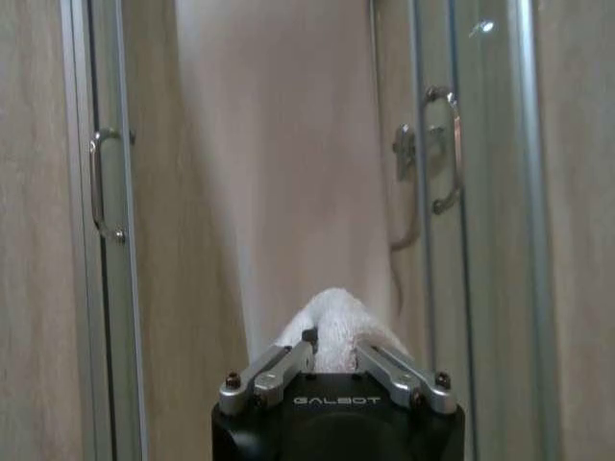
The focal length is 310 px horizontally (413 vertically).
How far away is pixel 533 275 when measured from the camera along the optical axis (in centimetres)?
62.9

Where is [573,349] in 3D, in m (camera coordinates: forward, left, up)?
(0.595, -0.514, -0.162)

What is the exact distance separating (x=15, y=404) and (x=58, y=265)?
0.236m

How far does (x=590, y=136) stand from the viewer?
547 mm

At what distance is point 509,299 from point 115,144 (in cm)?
75.9

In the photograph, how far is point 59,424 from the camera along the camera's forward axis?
28.30 inches

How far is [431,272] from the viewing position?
45.8 centimetres

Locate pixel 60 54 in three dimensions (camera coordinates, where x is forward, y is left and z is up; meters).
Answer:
(0.754, 0.597, 0.332)

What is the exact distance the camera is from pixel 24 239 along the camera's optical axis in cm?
70.3

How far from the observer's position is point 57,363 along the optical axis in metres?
0.718

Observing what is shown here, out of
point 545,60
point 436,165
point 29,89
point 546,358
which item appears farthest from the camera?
point 29,89

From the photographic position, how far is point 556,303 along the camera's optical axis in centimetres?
60.4

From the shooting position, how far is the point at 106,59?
1.711ft

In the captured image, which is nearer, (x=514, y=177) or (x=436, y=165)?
(x=436, y=165)

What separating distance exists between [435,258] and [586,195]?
13.60 inches

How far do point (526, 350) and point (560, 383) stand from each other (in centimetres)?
6.9

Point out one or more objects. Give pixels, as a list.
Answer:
- towel [336,331]

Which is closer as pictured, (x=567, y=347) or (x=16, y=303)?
(x=567, y=347)
